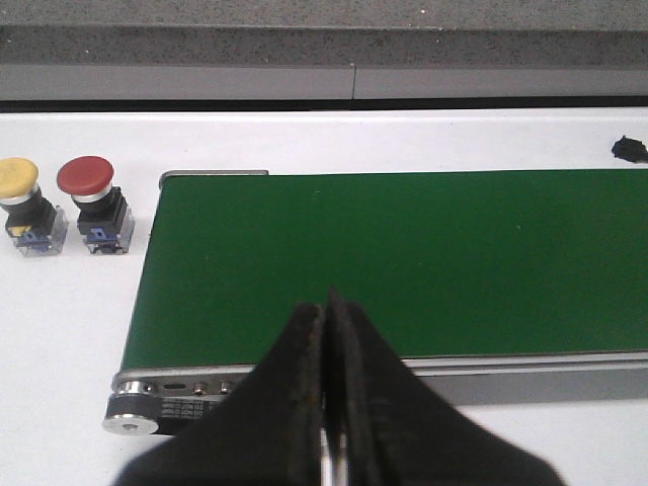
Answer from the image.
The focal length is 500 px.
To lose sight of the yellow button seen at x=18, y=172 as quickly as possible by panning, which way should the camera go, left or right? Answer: Right.
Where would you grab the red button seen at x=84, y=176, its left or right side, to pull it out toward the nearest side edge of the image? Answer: Left.
